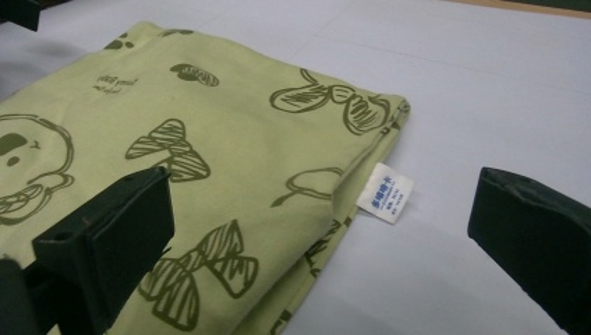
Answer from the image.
Input: To get to the cloth at pixel column 269, row 137 in this view, which way must the small white tag slide, left or right?
Output: left
Input: Quick check: is the small white tag less than 5 centimeters wide? Reply YES or NO.
Output: YES
Input: In this photo, which way must the small white tag travel vertically to reach the cloth at pixel column 269, row 137: up or down?
Output: up
